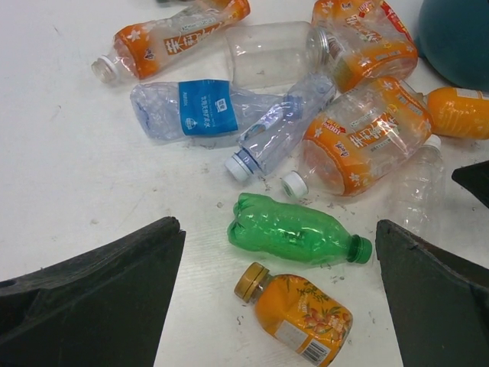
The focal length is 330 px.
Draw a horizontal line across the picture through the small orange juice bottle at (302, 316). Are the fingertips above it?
yes
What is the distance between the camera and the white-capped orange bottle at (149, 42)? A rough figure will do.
about 39cm
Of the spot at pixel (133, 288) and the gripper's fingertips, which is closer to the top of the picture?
the gripper's fingertips
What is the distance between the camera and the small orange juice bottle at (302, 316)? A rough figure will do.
about 31cm
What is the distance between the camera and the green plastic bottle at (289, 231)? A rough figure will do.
about 34cm
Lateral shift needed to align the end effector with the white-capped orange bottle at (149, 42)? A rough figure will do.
16cm left
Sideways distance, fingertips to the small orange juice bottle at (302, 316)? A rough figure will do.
2cm right
